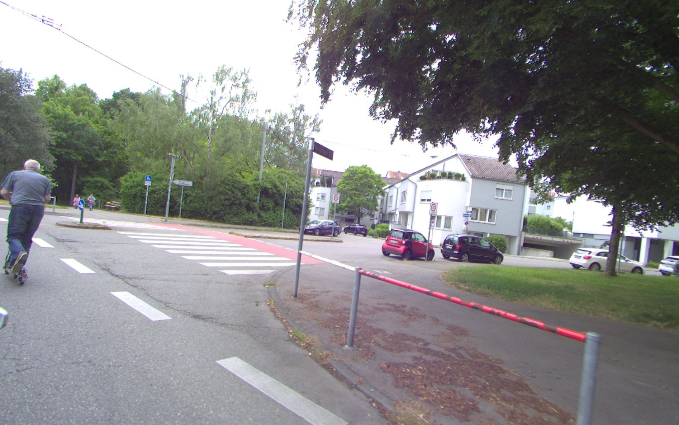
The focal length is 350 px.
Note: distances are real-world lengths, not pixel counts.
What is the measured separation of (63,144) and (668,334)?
153 feet

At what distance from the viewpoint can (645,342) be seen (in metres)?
5.71

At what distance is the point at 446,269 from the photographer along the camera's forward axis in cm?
1507

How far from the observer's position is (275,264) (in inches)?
448

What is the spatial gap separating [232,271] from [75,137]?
39.3 meters

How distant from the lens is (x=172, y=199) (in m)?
27.9

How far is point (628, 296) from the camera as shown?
9.77 metres

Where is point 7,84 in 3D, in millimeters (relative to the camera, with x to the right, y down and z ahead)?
(-24888, -9215, 26885)

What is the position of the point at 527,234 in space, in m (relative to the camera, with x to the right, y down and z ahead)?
(20.34, 2.33, 38.07)

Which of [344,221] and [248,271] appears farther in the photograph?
[344,221]

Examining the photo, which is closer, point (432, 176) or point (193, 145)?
point (193, 145)

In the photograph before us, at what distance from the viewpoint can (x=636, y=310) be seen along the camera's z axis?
8.06m

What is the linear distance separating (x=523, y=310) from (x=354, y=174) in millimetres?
52737

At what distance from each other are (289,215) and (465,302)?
28477mm

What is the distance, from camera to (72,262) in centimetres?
718

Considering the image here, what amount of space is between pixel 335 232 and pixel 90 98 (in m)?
48.0

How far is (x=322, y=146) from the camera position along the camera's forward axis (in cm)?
718

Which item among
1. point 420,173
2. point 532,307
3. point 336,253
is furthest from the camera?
point 420,173

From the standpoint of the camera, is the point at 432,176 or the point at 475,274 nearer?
the point at 475,274

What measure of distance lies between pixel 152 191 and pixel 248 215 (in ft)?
25.3

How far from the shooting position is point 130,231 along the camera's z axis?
14190 mm

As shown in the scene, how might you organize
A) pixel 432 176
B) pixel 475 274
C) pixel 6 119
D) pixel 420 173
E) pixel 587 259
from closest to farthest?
1. pixel 475 274
2. pixel 587 259
3. pixel 6 119
4. pixel 432 176
5. pixel 420 173

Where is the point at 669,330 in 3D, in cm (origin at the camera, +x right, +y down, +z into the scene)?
(636, 218, 674)
